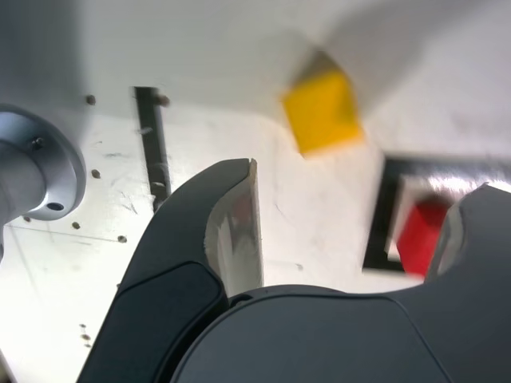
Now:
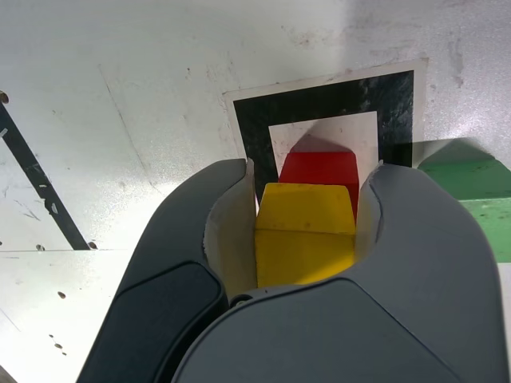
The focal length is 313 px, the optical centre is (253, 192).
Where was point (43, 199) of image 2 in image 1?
[153, 196]
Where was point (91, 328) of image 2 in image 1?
hidden
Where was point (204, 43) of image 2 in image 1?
[382, 108]
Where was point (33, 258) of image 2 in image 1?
[107, 248]
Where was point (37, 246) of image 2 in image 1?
[120, 237]
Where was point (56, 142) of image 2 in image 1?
[197, 150]
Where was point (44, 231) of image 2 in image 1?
[135, 225]
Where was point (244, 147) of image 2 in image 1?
[378, 193]
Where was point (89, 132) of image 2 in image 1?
[238, 150]
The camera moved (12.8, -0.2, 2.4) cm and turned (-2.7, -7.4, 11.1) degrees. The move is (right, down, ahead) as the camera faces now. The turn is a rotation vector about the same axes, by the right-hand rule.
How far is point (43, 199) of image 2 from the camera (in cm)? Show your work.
Same point in image 1: (153, 196)
Lens distortion: small
Corrected for the turn = (153, 196) rotated by (2.7, 7.4, -11.1) degrees = (197, 196)
Shift in x = 197 - 43 = 154 px
Pixels from centre = 197 - 253 = -56 px
Depth = (focal length * move right - pixels from centre * move ahead) / shift = (313 * 12.8 - (-56) * 2.4) / 154 = (4006.4 - (-134.4)) / 154 = 4140.8 / 154 = 26.9 cm
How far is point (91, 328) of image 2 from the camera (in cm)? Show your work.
Same point in image 1: hidden, so can't triangulate
Depth: about 35.8 cm
